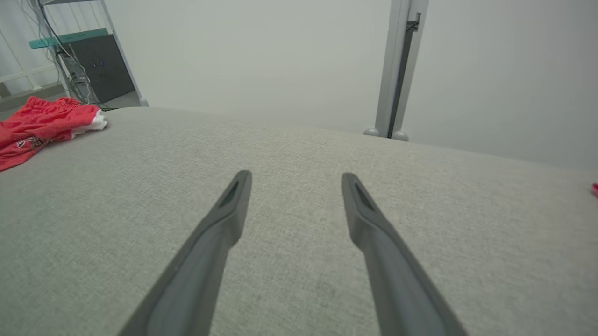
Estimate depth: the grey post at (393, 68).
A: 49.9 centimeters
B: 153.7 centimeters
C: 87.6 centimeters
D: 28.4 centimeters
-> A
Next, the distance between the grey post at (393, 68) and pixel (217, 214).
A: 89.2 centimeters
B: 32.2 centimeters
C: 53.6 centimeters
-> C
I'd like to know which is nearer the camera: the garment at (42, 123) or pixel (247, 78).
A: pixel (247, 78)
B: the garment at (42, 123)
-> B
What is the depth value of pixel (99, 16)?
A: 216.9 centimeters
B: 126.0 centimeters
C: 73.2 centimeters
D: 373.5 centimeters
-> A
